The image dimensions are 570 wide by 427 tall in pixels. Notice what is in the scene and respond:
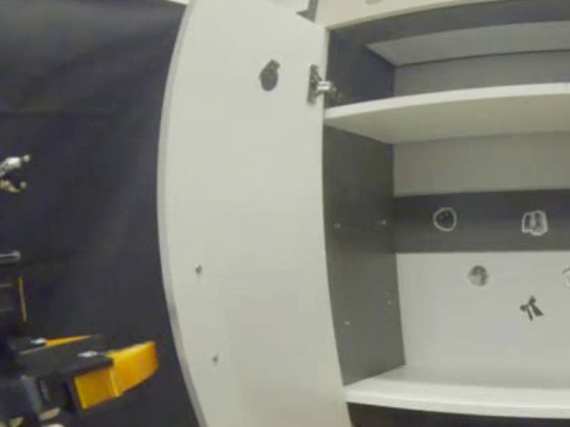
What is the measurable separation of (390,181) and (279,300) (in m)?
0.37

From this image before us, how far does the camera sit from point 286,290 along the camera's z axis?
0.52 meters

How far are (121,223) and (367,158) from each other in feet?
1.78

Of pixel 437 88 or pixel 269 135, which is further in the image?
pixel 437 88

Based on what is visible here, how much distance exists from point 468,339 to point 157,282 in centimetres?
67.9

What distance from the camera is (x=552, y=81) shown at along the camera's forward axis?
61.5cm

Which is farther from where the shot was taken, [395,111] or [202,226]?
[395,111]

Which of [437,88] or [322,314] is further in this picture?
[437,88]

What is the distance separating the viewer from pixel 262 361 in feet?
1.57

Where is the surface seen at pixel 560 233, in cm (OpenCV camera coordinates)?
(43.1, 2.4, 63.4)

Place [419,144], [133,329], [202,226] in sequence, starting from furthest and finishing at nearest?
1. [133,329]
2. [419,144]
3. [202,226]

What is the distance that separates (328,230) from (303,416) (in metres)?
0.27

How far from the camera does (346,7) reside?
1.785 feet

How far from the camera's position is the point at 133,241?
3.177ft

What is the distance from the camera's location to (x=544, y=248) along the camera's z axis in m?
0.65

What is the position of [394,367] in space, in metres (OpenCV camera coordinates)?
(0.185, 0.308, 0.763)

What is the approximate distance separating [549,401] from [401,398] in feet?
0.62

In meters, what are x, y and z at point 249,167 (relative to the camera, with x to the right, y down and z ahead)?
(-0.039, -0.055, 0.486)

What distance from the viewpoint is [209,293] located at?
1.429ft

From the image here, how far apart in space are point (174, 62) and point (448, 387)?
57.1cm

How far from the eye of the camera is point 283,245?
526 millimetres

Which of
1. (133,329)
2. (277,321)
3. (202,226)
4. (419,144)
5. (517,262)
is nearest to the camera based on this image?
(202,226)

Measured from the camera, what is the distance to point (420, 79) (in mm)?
752
